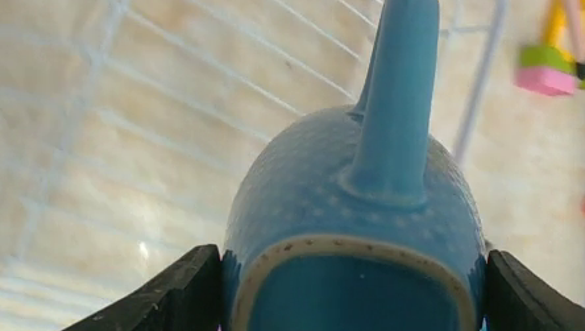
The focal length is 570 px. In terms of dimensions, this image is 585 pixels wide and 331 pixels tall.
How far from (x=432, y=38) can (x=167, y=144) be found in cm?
26.4

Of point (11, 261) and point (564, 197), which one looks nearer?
point (11, 261)

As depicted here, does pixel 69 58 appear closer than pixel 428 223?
No

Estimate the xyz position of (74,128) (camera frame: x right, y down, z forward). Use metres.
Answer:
(-0.129, -0.022, 0.355)

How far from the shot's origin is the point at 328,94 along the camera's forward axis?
0.45 meters

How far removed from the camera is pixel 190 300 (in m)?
0.11

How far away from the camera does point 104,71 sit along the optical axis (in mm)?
364

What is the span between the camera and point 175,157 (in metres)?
0.39

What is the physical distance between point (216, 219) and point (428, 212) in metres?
0.30

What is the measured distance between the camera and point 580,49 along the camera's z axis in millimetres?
503

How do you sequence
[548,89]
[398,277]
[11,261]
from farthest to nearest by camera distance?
[548,89] > [11,261] > [398,277]

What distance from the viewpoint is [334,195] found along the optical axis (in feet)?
0.39

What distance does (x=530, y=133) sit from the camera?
1.967ft

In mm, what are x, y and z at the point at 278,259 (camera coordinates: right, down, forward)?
(-2, 18, 110)

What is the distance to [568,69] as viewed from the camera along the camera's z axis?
0.58m

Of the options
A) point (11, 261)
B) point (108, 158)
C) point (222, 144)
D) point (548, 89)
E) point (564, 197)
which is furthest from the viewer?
point (564, 197)

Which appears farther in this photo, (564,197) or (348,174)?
(564,197)

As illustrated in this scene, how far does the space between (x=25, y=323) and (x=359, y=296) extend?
29.3 centimetres

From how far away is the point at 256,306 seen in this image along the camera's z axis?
0.371ft

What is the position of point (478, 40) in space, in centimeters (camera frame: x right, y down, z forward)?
(18.4, -12.3, 55.0)

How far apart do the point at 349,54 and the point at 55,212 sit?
0.25 m

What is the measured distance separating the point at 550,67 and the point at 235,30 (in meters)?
0.34
